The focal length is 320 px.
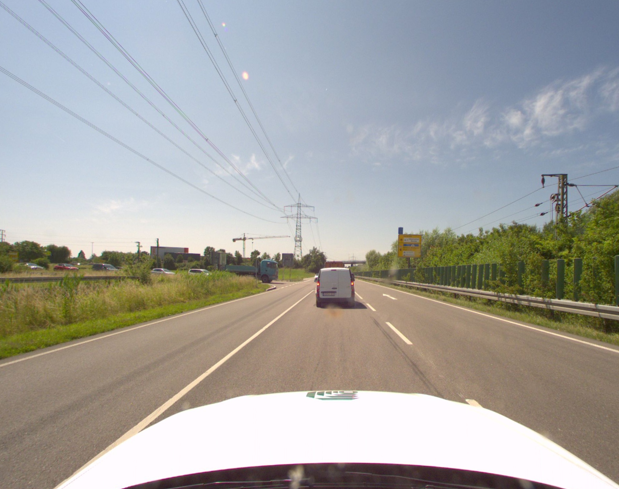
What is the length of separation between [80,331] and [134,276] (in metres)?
24.4

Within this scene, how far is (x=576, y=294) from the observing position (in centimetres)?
838

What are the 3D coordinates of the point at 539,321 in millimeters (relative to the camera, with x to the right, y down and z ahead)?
(6818, 2256, 8792)

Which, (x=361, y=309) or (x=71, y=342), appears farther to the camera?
(x=361, y=309)

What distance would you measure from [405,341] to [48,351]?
293 inches

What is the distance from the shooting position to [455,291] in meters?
16.4

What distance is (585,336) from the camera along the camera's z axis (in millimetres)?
6755

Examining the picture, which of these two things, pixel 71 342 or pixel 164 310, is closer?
pixel 71 342

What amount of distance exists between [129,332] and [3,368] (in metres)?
3.02

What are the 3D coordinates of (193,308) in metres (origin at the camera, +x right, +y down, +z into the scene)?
(-5.03, 2.78, 13.88)

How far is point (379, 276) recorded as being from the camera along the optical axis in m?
45.5

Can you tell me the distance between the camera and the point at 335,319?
10.3m

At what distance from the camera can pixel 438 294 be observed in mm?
19047

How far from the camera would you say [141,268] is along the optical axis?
1332 inches

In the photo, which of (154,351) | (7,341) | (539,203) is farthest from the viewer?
(539,203)

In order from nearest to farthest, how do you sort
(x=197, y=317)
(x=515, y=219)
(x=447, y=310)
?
(x=197, y=317) → (x=447, y=310) → (x=515, y=219)

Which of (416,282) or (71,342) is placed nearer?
(71,342)

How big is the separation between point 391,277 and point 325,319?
2846 centimetres

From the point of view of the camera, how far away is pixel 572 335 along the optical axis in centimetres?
690

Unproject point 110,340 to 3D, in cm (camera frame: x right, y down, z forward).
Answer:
(-466, 224, 754)

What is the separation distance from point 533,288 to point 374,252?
226ft

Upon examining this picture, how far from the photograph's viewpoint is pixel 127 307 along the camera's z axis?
1278 cm

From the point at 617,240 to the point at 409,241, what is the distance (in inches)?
926
